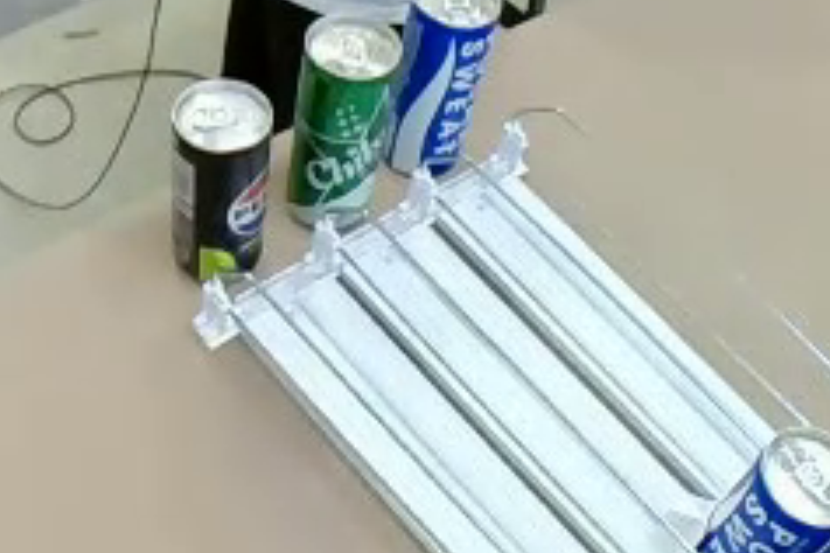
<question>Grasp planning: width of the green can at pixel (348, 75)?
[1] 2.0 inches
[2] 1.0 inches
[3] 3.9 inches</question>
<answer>[1]</answer>
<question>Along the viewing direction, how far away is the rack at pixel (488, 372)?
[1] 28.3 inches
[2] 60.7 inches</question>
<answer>[1]</answer>
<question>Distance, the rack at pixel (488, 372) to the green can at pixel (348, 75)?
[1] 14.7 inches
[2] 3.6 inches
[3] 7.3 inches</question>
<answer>[3]</answer>
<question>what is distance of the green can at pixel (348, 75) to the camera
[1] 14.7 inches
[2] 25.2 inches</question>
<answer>[2]</answer>
